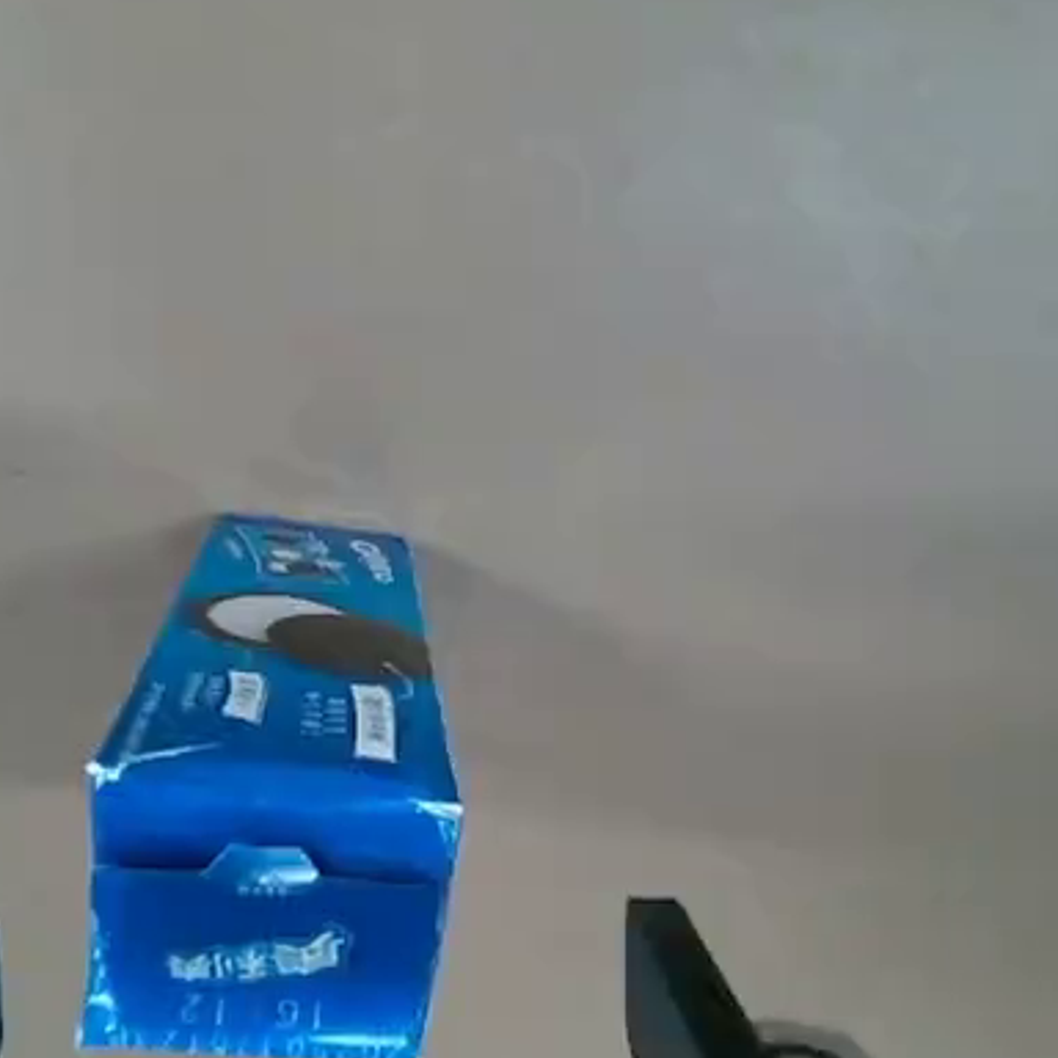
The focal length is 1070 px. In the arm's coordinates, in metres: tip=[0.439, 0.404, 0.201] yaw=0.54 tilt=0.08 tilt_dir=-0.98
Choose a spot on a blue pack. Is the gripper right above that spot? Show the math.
Blue pack: pixel (276, 808)
Where the gripper would land: (328, 856)
Gap right in the image ≈ -0.009 m
Gap up in the image ≈ 0.009 m
Image right, in the arm's axes = (cos(yaw), sin(yaw)) = (cos(0.54), sin(0.54)) = (0.858, 0.514)
Image up, in the arm's axes = (-sin(yaw), cos(yaw)) = (-0.514, 0.858)
Move = gap right × image right + gap up × image up = -0.009 × (0.858, 0.514) + 0.009 × (-0.514, 0.858) = (-0.012, 0.003) m
New position = tip + move = (0.439, 0.404) + (-0.012, 0.003) = (0.427, 0.407) m
Length of the move = √((-0.012)² + 0.003²) = 0.012 m
Lined up (within 0.02 m)? 0.012 < 0.02, so yes
